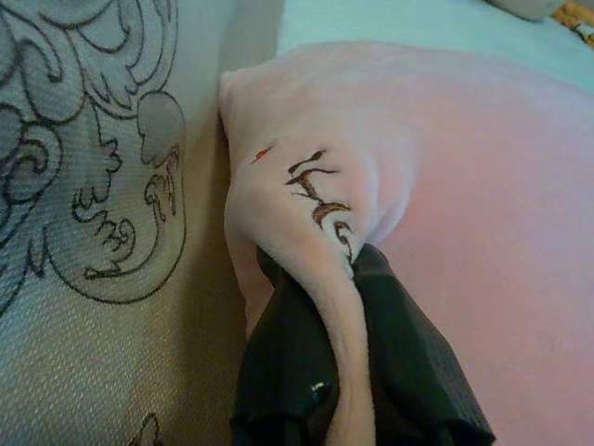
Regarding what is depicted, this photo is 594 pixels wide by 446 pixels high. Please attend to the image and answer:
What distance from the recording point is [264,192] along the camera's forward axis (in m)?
0.078

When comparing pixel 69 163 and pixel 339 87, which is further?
pixel 339 87

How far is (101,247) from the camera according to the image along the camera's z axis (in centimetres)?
10.5

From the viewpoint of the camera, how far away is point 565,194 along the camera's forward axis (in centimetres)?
12.1

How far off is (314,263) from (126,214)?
73 millimetres

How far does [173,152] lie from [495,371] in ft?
0.408

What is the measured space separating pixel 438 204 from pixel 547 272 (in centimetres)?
3.4

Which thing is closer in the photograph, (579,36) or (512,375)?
(512,375)

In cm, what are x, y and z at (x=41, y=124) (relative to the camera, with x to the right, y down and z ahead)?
(-5.4, -2.1, 7.7)

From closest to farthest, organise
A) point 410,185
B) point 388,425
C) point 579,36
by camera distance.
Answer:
point 388,425
point 410,185
point 579,36

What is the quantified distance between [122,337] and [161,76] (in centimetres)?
8.8

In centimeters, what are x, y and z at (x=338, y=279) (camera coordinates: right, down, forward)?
(0.6, 1.0, 6.5)

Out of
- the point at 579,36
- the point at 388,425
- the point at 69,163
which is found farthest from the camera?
the point at 579,36

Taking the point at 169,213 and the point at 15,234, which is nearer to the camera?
the point at 15,234

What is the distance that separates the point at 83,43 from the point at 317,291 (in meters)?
0.081

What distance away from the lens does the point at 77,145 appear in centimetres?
8.8

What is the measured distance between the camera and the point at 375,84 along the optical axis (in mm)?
146

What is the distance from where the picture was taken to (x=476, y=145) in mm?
127

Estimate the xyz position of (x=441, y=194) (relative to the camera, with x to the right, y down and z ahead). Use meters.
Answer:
(0.041, -0.009, 0.112)

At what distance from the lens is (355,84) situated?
0.480ft

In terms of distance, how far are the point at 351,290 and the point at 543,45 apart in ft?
3.423

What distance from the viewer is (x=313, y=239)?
0.227 ft

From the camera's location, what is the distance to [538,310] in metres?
0.097
